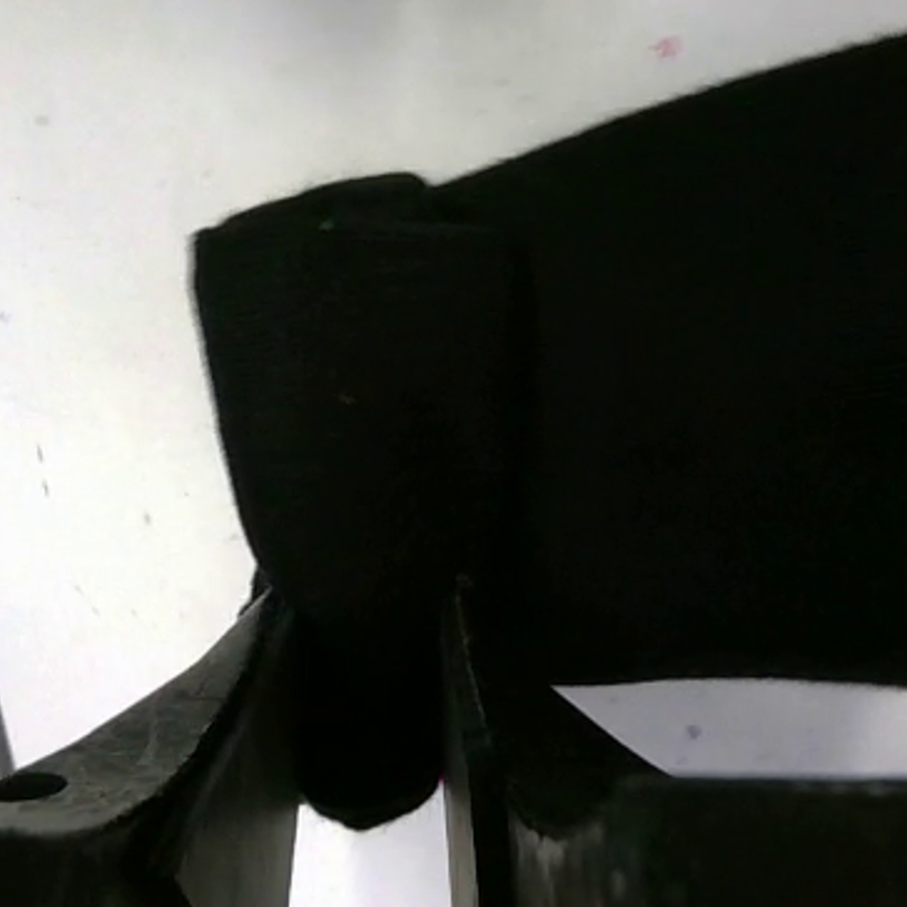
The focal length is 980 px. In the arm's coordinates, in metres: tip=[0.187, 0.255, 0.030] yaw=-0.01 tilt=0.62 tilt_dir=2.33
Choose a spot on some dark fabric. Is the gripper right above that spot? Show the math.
Dark fabric: at (778, 375)
Where the gripper would land: (434, 541)
Error right in the picture ≈ 0.051 m
Error up in the picture ≈ 0.040 m
Picture right, in the arm's axes = (cos(yaw), sin(yaw)) = (cos(-0.01), sin(-0.01)) = (1.000, -0.010)
Picture up, in the arm's axes = (-sin(yaw), cos(yaw)) = (0.010, 1.000)
Move = error right · picture right + error up · picture up = 0.051 · (1.000, -0.010) + 0.040 · (0.010, 1.000) = (0.051, 0.039) m
New position = tip + move = (0.187, 0.255) + (0.051, 0.039) = (0.238, 0.294) m
Length of the move = √(0.051² + 0.039²) = 0.064 m
Lined up (within 0.02 m)? 0.064 ≥ 0.02, so no
